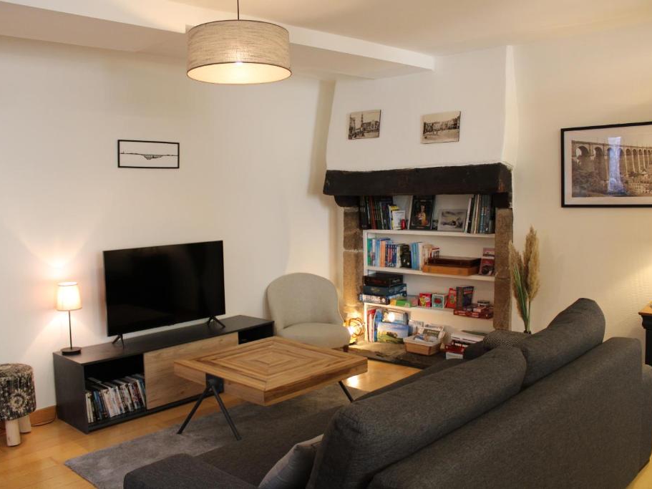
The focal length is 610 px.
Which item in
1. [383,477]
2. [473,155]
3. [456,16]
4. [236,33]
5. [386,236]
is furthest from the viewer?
[386,236]

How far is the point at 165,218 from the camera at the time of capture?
4.62 meters

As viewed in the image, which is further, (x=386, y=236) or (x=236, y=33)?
(x=386, y=236)

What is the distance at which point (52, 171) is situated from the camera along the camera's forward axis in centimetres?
400

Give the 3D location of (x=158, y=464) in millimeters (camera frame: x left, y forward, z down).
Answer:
(576, 2076, 755)

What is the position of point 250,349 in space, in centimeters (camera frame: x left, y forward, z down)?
(51, 410, 71)

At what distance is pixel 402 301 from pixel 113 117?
2.88 meters

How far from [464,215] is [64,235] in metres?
3.15

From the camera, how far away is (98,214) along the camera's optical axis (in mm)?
4242

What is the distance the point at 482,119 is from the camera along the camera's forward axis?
4.67 metres

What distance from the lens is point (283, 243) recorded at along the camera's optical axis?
5.54 m

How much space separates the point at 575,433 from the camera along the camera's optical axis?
2288 mm

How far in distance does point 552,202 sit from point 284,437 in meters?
3.03

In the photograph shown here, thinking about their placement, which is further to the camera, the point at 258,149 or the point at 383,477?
the point at 258,149

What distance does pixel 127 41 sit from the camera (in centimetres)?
360

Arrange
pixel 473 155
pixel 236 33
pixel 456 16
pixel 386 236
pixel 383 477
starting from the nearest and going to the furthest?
1. pixel 383 477
2. pixel 236 33
3. pixel 456 16
4. pixel 473 155
5. pixel 386 236

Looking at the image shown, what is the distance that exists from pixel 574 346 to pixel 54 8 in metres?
2.91

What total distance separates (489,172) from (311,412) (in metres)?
2.21

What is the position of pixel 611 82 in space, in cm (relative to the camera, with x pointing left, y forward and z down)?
(-202, 431, -114)

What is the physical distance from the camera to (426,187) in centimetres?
493

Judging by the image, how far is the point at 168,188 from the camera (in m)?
4.62

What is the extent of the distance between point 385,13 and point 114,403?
304 centimetres

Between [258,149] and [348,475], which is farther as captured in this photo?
[258,149]
